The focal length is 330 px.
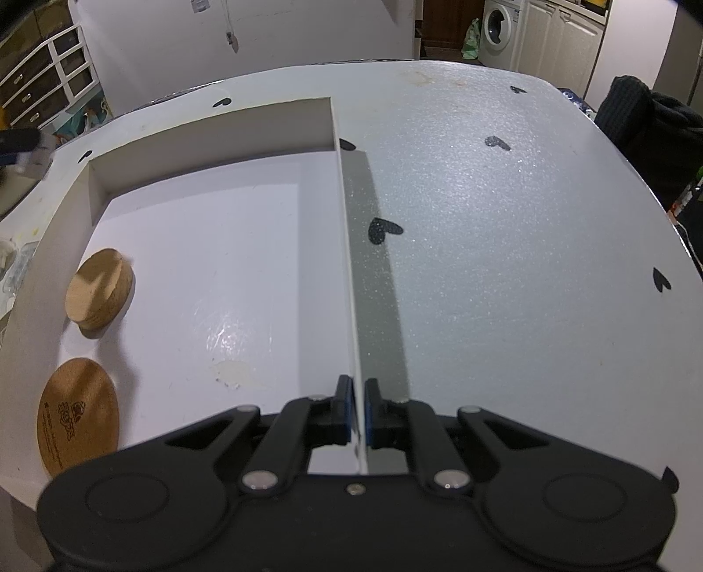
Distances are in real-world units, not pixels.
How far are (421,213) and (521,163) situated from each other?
0.435 feet

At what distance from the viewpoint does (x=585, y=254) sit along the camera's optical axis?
20.8 cm

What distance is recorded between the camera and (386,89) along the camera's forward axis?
0.340 meters

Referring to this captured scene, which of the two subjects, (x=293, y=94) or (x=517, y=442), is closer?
(x=517, y=442)

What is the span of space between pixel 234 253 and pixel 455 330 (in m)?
0.154

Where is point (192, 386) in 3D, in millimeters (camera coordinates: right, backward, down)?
(-97, -168, 47)

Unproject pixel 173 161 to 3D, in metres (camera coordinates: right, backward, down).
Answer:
(-0.181, -0.259, -0.140)

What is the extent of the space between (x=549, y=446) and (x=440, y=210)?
0.655ft

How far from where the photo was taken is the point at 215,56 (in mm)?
754

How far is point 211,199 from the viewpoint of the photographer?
0.245 m

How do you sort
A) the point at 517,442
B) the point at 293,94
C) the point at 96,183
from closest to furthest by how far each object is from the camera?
the point at 517,442 < the point at 96,183 < the point at 293,94

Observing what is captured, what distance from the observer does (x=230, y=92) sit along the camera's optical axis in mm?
368

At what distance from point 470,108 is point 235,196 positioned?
0.280 meters

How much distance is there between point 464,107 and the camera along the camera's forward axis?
1.038ft

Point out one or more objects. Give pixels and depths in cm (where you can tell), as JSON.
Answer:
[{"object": "box", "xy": [342, 247]}, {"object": "cork coaster", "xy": [79, 425]}, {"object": "wooden puck", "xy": [100, 294], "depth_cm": 18.3}]

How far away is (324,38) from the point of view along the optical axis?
0.763 metres

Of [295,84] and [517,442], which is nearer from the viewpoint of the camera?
[517,442]

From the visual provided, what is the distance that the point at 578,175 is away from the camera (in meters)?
0.257
